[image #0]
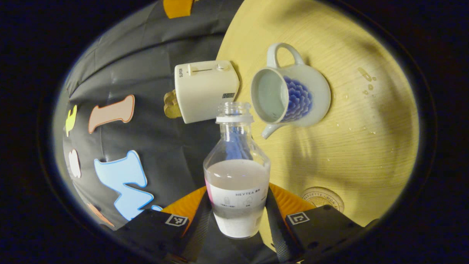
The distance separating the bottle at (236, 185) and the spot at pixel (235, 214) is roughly 4.0 centimeters.
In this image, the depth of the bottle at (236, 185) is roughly 8.4 centimeters.
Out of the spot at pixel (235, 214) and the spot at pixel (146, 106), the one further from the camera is the spot at pixel (146, 106).
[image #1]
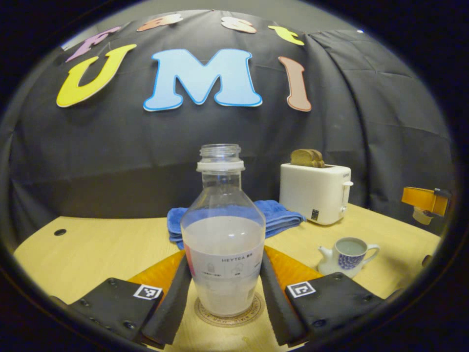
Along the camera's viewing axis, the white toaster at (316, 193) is 36.6 centimeters out.
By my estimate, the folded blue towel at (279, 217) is 36.1 centimeters from the camera.
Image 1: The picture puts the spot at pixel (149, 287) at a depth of 5.6 centimeters.
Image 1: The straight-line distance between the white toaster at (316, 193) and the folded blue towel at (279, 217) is 12.3 centimeters.
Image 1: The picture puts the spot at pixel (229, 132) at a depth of 49.7 centimeters.
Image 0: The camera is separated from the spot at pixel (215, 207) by 9.6 centimeters.
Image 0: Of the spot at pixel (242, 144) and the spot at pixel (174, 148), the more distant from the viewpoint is the spot at pixel (174, 148).
